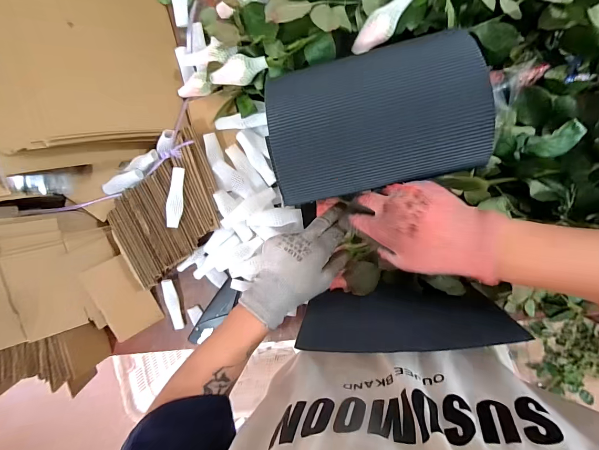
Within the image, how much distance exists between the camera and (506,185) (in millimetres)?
405

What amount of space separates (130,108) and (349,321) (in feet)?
1.60

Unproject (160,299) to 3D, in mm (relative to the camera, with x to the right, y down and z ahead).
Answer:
(-256, 137, 567)

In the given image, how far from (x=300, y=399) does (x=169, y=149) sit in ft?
1.26

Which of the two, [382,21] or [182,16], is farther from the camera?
[182,16]

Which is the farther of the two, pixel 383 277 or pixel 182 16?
pixel 182 16

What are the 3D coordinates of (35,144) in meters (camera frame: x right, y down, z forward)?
(-0.353, -0.107, 0.412)

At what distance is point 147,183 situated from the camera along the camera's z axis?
0.49 m

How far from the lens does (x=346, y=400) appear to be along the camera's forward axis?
0.27 meters

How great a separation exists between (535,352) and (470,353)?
1346 mm

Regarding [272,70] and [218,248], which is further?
[218,248]

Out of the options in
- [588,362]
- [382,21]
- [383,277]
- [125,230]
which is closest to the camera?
[382,21]

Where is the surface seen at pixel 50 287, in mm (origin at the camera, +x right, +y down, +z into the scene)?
(-412, 103, 508)

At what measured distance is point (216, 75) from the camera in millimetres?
443

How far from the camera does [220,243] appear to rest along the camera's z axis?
1.638ft

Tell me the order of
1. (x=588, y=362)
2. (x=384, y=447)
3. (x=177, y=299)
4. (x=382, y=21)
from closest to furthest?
(x=384, y=447) < (x=382, y=21) < (x=177, y=299) < (x=588, y=362)

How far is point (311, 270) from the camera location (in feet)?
1.18

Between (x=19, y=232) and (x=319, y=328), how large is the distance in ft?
1.60

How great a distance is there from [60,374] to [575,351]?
1753 mm

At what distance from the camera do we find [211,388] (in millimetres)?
347

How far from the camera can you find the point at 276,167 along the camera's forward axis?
318 mm

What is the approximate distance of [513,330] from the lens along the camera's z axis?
0.28 m

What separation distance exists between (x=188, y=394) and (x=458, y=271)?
0.32m
